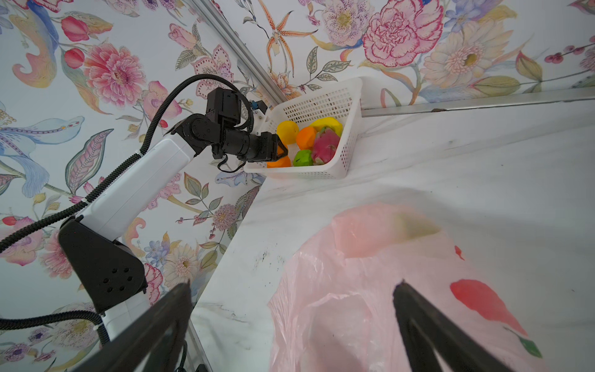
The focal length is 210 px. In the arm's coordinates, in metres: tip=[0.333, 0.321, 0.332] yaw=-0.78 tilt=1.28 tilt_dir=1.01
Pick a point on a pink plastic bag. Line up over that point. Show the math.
Pink plastic bag: at (369, 290)
Spot straight below the gripper: (389, 338)
Offset right in the image ≈ -0.008 m
Offset up in the image ≈ 0.038 m
Image right, in the arm's axes = (cos(yaw), sin(yaw)) = (cos(-0.78), sin(-0.78)) = (0.711, -0.703)
Image up, in the arm's axes = (-sin(yaw), cos(yaw)) = (0.703, 0.711)
Move = offset right × image right + offset up × image up = -0.008 × (0.711, -0.703) + 0.038 × (0.703, 0.711) = (0.021, 0.033) m
New position = tip + move = (0.333, 0.321) + (0.021, 0.033) = (0.354, 0.354) m
Length of the move = √(0.021² + 0.033²) = 0.039 m
Lined up already (within 0.02 m)? 0.039 ≥ 0.02, so no
